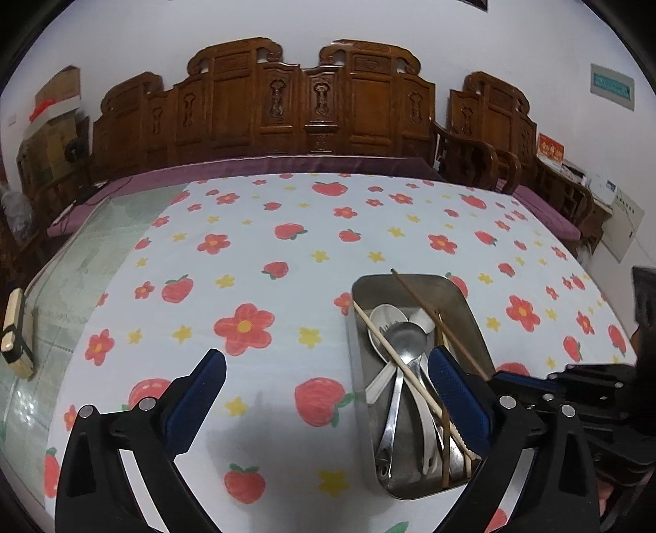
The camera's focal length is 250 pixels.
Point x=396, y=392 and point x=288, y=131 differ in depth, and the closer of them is point x=396, y=392.
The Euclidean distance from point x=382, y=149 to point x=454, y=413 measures 129.3 centimetres.
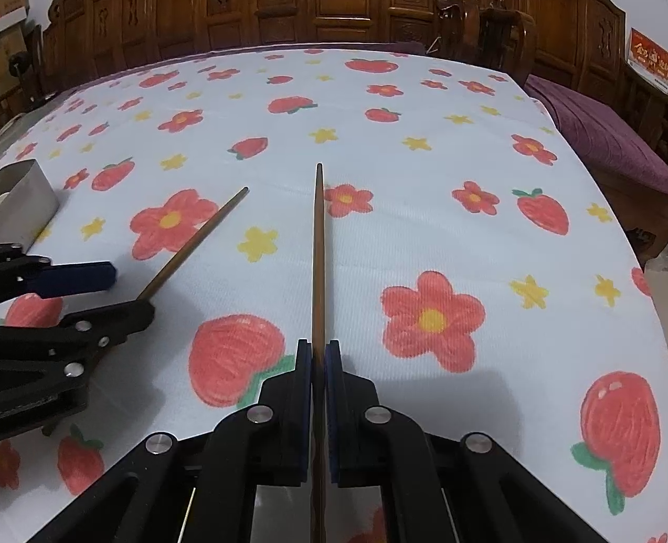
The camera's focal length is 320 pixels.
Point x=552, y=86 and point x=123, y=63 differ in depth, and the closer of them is point x=552, y=86.
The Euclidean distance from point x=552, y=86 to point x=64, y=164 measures 124.5 centimetres.
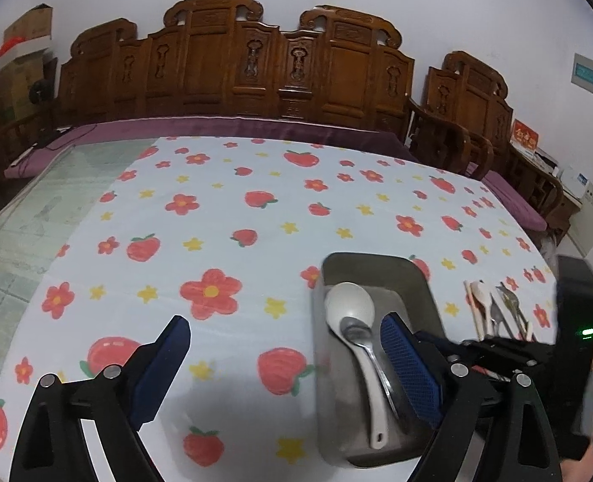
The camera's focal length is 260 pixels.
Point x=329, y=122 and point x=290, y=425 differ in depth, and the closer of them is point x=290, y=425.
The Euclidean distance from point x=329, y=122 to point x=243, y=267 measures 109.2 centimetres.
